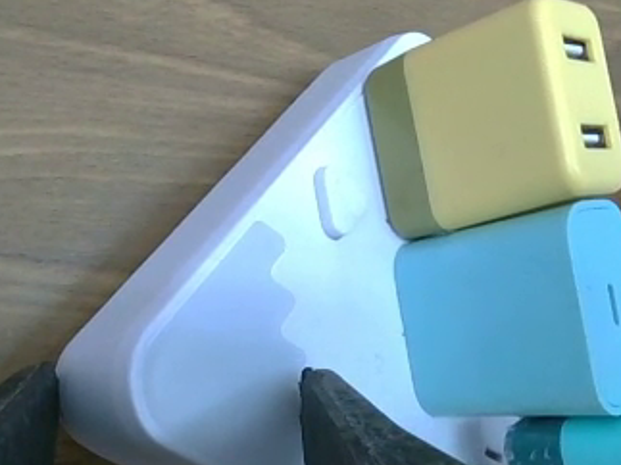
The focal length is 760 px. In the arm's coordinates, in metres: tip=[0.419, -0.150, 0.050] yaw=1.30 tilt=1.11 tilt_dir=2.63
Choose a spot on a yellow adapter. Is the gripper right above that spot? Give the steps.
Yellow adapter: pixel (493, 118)
Where the gripper would land: (179, 382)
Gap right in the image ~ 0.056 m
Gap up in the image ~ 0.053 m
Image right, in the arm's axes = (cos(yaw), sin(yaw)) = (cos(1.30), sin(1.30)) = (0.267, 0.964)
Image up, in the arm's axes = (-sin(yaw), cos(yaw)) = (-0.964, 0.267)
Move = gap right * image right + gap up * image up = 0.056 * (0.267, 0.964) + 0.053 * (-0.964, 0.267) = (-0.036, 0.068) m
New position = tip + move = (0.419, -0.150) + (-0.036, 0.068) = (0.383, -0.082) m
Length of the move = sqrt((-0.036)**2 + 0.068**2) = 0.077 m
Lined up (within 0.02 m)? 0.077 >= 0.02, so no
